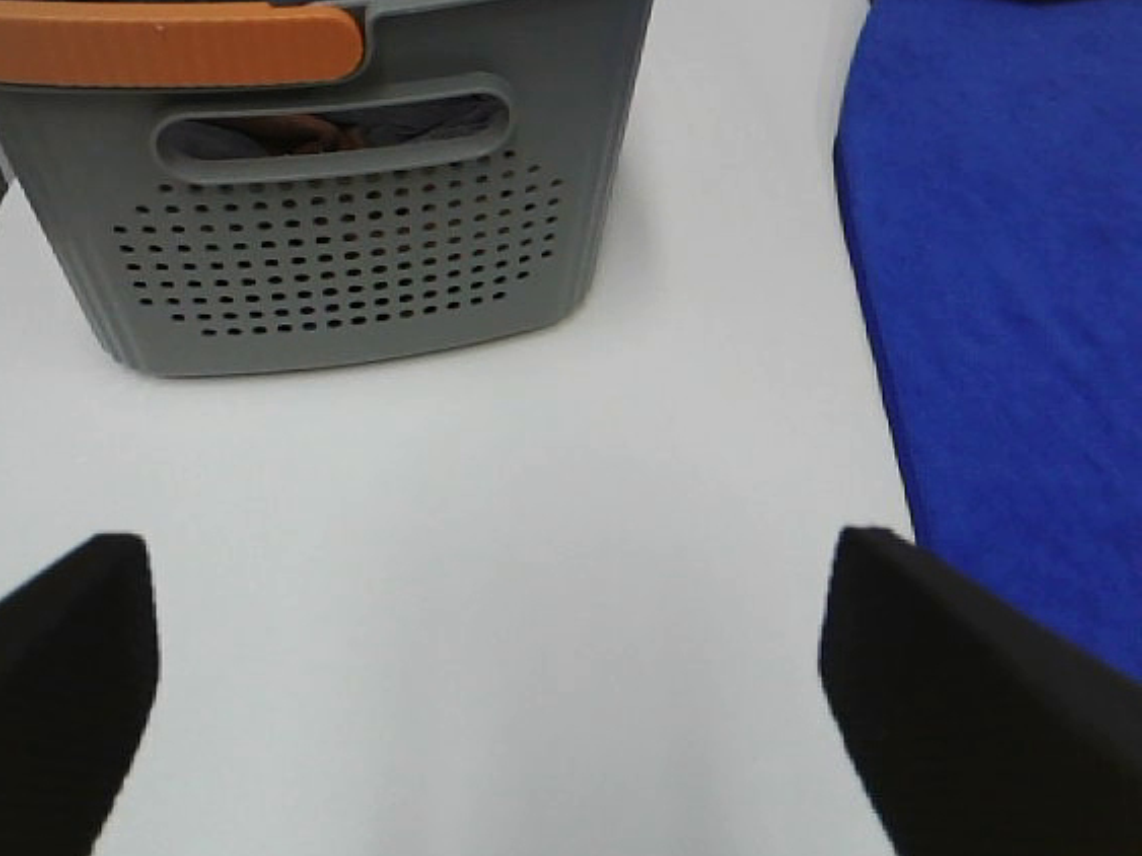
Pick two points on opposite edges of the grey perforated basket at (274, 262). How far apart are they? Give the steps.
True size ≈ 23.5 cm
Edge pixels: (70, 280), (638, 57)
Apparent size = √((638 − 70)² + (280 − 57)²) = 610 px
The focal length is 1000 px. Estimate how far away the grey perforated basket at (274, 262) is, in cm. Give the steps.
Distance = focal length × true size ÷ apparent size = 1000 × 23.5 ÷ 610 = 38.5 cm
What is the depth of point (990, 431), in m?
0.44
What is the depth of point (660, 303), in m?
0.48
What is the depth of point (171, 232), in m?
0.37
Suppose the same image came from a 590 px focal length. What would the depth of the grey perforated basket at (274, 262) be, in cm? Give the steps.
Distance = focal length × true size ÷ apparent size = 590 × 23.5 ÷ 610 = 22.7 cm
